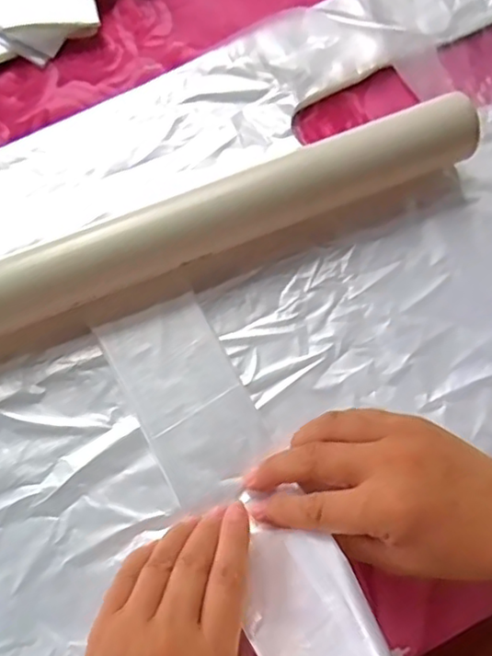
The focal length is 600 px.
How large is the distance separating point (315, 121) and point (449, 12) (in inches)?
4.58

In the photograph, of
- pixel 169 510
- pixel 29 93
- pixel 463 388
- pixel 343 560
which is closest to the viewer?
pixel 343 560

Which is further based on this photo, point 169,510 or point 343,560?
point 169,510

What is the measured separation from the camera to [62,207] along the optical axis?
36.5cm

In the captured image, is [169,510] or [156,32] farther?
[156,32]

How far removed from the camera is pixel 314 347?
355mm

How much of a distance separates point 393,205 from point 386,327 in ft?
0.25

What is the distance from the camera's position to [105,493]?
31.5 cm

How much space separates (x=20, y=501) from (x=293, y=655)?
160 millimetres

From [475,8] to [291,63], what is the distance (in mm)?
129

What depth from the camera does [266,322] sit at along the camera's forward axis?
14.07 inches

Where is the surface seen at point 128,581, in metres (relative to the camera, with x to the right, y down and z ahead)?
(-0.056, 0.121, 0.271)

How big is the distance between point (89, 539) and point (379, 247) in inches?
9.43

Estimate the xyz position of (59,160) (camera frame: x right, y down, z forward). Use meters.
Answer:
(-0.117, -0.103, 0.374)

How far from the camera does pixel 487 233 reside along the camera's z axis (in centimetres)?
38.6

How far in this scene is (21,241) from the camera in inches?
13.88

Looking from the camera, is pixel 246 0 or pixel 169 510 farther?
pixel 246 0

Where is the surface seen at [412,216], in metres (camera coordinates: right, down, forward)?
(0.098, -0.065, 0.386)

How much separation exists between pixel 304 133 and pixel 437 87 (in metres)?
0.08

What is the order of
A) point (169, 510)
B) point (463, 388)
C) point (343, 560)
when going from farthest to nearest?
point (463, 388) → point (169, 510) → point (343, 560)

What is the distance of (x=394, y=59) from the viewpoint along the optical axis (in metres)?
0.40

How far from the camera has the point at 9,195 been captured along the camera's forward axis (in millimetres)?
364

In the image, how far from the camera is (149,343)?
1.123 feet
